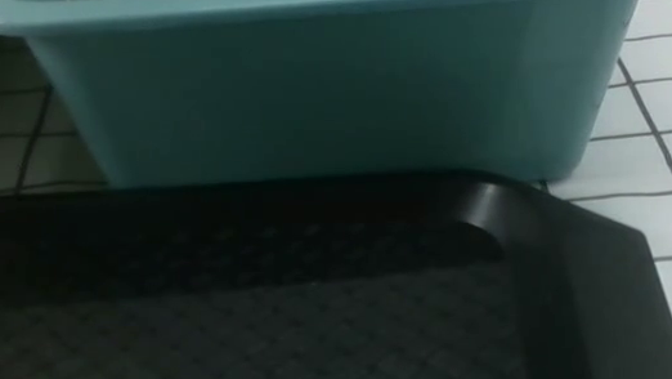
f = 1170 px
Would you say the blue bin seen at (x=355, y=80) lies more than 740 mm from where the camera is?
no
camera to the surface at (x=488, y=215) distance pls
399 mm
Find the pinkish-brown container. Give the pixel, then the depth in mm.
I can't tell, because I don't see any pinkish-brown container.
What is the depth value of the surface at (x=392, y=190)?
404 mm
